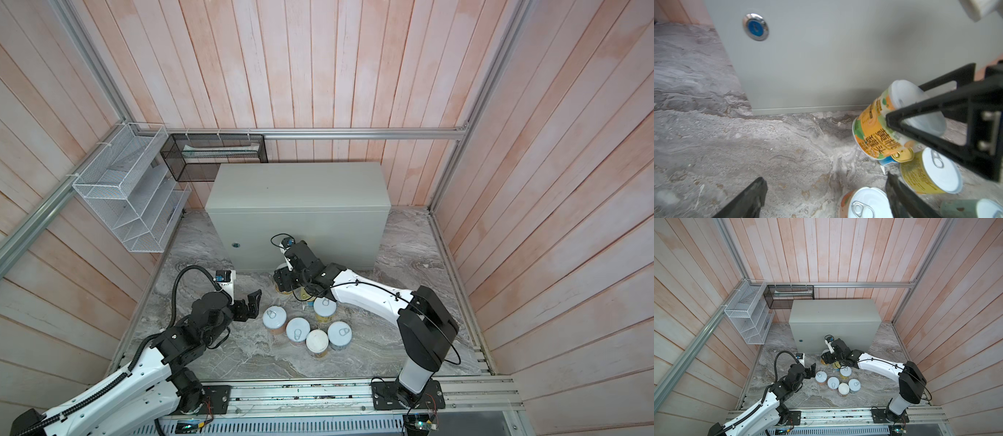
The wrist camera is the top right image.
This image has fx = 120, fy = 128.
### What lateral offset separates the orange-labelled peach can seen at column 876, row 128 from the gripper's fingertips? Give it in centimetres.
That's 6.7 cm right.

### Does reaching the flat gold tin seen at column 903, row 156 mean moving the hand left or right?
Right, judging by the image.

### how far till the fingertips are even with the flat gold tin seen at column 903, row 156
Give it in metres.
0.112 m forward.

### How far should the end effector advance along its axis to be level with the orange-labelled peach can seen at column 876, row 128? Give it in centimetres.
6.6 cm.

